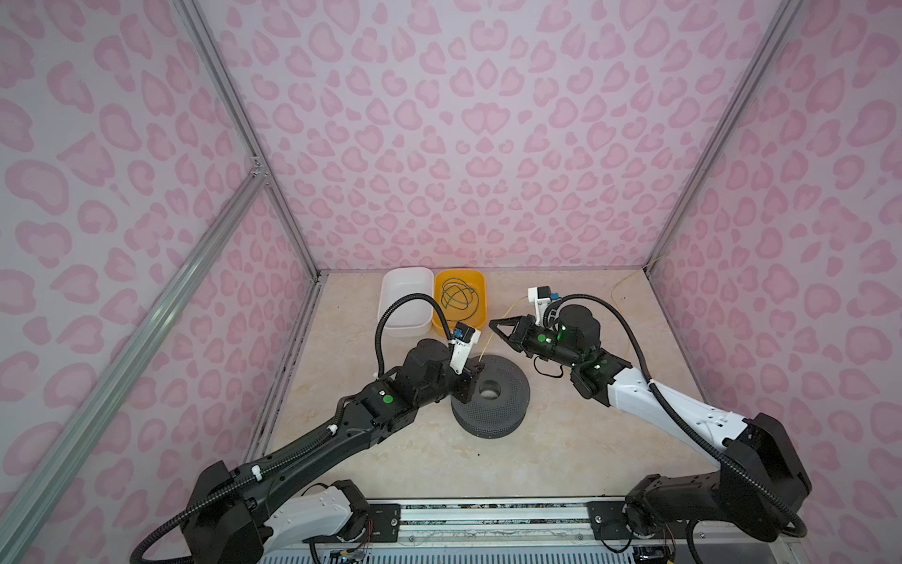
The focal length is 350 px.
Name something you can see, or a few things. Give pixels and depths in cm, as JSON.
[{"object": "aluminium base rail", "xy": [472, 531], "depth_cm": 74.1}]
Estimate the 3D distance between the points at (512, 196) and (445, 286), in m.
0.35
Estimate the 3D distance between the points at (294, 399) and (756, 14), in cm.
137.9
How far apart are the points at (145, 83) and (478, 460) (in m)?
1.00
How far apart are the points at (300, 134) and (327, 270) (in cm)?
48.2
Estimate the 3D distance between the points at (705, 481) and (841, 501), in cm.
36.4
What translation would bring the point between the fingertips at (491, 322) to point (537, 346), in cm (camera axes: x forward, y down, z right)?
-8.3, 4.2, 8.2
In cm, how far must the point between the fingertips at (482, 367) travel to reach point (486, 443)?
22.8
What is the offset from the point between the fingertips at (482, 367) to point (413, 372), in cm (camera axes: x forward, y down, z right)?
-19.6, -3.0, -12.1
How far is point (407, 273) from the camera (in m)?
1.14
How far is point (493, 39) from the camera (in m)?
0.77
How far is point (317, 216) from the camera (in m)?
1.09
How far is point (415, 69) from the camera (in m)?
0.81
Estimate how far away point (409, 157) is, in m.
0.96
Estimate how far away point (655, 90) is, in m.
0.84
